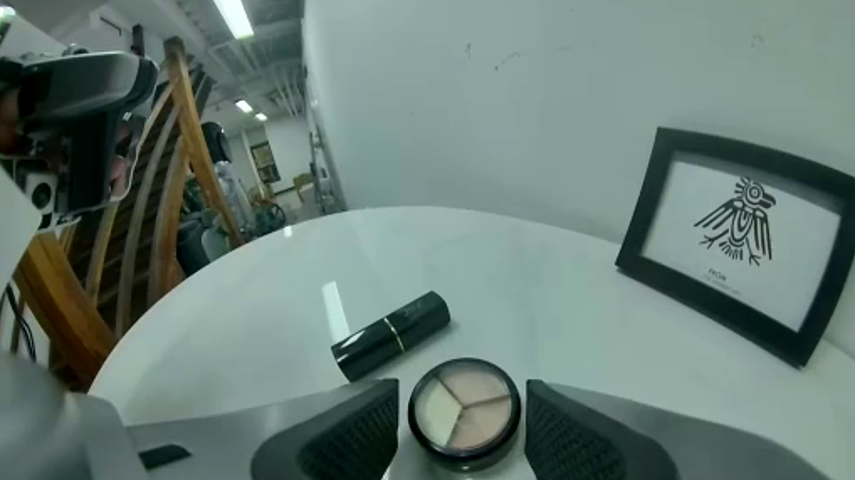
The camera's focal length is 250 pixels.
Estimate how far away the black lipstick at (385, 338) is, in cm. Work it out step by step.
Physical span ≈ 7.3 cm
Endpoints: (337, 365), (446, 305)
Apparent span = √((446 - 337)² + (365 - 305)²) = 124 px
Depth = focal length × physical span / apparent span = 250 × 7.3 / 124 = 14.7 cm
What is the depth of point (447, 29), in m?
0.306
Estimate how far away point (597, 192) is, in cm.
22.2
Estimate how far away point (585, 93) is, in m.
0.191
